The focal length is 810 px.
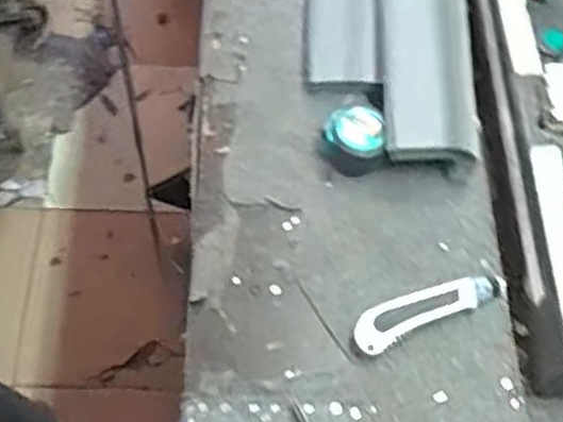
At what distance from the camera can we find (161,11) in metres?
2.08

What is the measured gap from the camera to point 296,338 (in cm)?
71.3

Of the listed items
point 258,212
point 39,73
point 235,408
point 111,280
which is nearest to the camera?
point 235,408

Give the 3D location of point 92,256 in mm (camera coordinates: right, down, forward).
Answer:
(-406, 98, 1722)

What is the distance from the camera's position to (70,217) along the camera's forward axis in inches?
69.10

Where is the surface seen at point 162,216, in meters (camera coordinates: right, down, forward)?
(-0.253, 0.011, 1.710)

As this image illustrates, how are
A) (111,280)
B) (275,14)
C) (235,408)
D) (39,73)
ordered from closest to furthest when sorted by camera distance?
(235,408) < (275,14) < (111,280) < (39,73)

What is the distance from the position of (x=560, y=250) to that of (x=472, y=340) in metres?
0.11

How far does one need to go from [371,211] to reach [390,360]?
14.4 centimetres

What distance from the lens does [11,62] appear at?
1.82 m

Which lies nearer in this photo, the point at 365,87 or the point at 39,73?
the point at 365,87

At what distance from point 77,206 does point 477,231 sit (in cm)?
119.9

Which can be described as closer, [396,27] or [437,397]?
[437,397]

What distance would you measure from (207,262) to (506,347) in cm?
27.6

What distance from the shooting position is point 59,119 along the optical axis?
186.8cm

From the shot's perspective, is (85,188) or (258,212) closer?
(258,212)

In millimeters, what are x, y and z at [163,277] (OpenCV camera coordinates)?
(-248, 141, 1692)

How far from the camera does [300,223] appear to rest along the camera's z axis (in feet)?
2.50

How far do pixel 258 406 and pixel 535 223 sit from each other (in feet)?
0.94

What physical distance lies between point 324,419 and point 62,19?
162.3cm

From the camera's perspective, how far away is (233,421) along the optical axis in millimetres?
676

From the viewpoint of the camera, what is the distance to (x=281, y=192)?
0.78 m

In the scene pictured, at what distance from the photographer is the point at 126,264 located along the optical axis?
1.71 meters
